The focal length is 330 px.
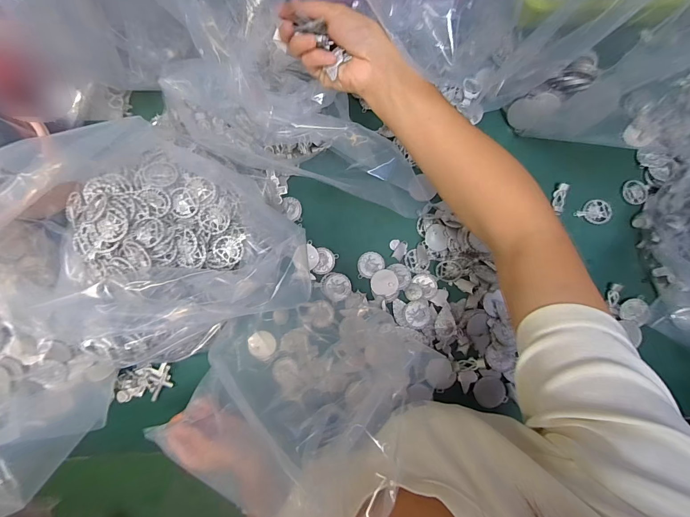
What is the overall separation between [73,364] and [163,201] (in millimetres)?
251

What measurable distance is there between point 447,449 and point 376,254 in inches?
10.21

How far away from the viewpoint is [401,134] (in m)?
0.320

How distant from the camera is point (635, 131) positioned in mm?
469

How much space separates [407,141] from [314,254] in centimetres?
20.3

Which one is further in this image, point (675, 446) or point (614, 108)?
point (614, 108)

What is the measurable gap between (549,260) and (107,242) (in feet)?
1.370

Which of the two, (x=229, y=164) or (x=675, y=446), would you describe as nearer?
(x=675, y=446)

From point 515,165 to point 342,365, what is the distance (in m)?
0.315

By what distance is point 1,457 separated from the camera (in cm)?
35.3

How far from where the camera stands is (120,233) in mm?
331

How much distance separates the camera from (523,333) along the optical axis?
0.843 feet

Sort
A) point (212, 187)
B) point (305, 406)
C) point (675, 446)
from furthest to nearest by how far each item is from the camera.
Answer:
1. point (305, 406)
2. point (212, 187)
3. point (675, 446)

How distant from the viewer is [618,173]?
1.506 ft

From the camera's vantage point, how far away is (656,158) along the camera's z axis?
456 millimetres

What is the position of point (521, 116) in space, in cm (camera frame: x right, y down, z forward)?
(24.9, -20.1, 46.1)

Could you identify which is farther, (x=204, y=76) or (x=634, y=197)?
(x=634, y=197)

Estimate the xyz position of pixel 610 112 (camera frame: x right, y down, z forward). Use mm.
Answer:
(375, -207, 460)

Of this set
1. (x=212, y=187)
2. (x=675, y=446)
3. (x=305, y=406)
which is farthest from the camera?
(x=305, y=406)

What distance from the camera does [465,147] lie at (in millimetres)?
300

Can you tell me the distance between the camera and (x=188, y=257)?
36.9cm

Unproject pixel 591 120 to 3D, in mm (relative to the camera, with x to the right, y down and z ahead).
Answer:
(345, -193, 455)

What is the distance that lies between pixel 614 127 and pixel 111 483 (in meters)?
1.689
